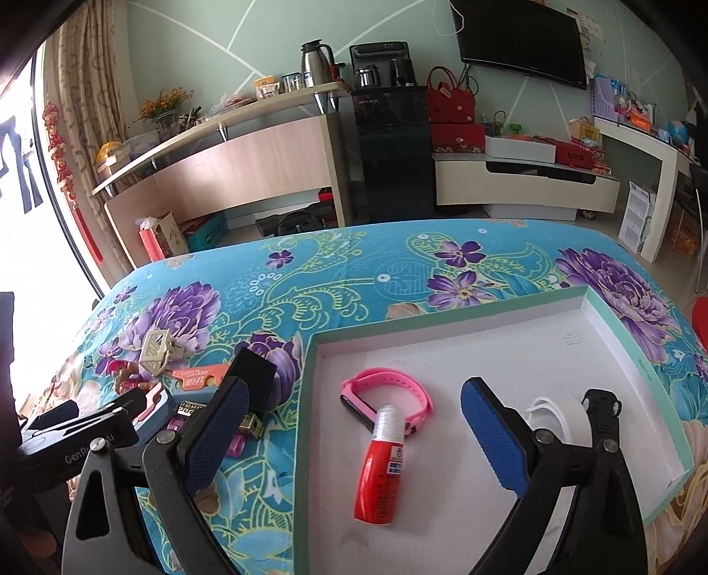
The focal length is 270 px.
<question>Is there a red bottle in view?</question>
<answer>Yes.</answer>
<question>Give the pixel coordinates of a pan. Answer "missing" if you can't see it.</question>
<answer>missing</answer>
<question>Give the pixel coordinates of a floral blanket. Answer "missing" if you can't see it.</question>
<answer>(283, 282)</answer>
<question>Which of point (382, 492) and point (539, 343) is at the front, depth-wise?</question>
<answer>Point (382, 492).</answer>
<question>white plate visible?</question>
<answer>No.</answer>
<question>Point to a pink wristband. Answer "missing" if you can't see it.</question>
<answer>(389, 381)</answer>
